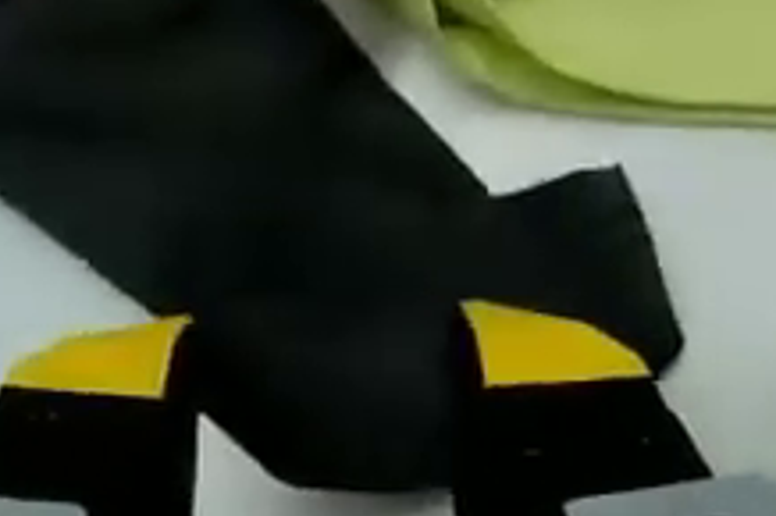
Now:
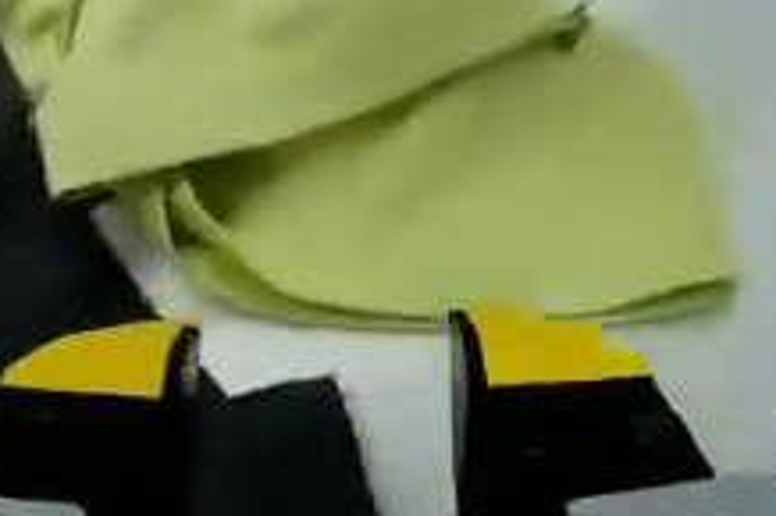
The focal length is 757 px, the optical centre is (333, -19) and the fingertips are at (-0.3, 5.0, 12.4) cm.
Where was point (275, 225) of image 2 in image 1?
[544, 3]
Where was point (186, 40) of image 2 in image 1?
out of view
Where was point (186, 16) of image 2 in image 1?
out of view
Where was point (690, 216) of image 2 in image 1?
out of view
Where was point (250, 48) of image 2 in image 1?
out of view
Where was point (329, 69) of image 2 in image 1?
out of view
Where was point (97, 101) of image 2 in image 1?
out of view
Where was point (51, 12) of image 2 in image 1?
out of view
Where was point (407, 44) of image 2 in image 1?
out of view
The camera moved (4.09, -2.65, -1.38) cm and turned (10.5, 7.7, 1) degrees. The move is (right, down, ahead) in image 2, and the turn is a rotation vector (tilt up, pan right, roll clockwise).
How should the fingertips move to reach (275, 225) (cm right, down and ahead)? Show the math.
Same point in image 1: (544, 3)
Lens distortion: small
With the camera's turn undone = (544, 3) rotated by (-10.5, -7.7, -1) degrees = (442, 139)
Parallax in x = 442 - 275 = 167 px
Pixels from centre = 442 - 333 = 109 px
Depth = (focal length · move right - pixels from centre · move ahead) / parallax = (757 · 4.09 - 109 · (-1.38)) / 167 = (3096.13 - (-150.42)) / 167 = 3246.55 / 167 = 19.4 cm
Right of the camera ≈ -1.6 cm
Down from the camera ≈ 6.5 cm
Offset = (right, down, depth) - fingertips = (-1.6, 6.5, 19.4) - (-0.3, 5.0, 12.4) = (-1.3, 1.5, 7.0) cm
Would closing now pinch that exact spot? no
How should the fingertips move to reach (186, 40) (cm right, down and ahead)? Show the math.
Same point in image 1: out of view, so can't triangulate
Depth ≈ 20.3 cm
Right of the camera = (x - centre x) · depth / focal length = (186 - 333) · 20.3 / 757 = -3.9 cm
Down from the camera = (y - centre y) · depth / focal length = (40 - (-19)) · 20.3 / 757 = 1.6 cm
Offset = (right, down, depth) - fingertips = (-3.9, 1.6, 20.3) - (-0.3, 5.0, 12.4) = (-3.6, -3.4, 7.9) cm
Would closing now pinch that exact spot? no
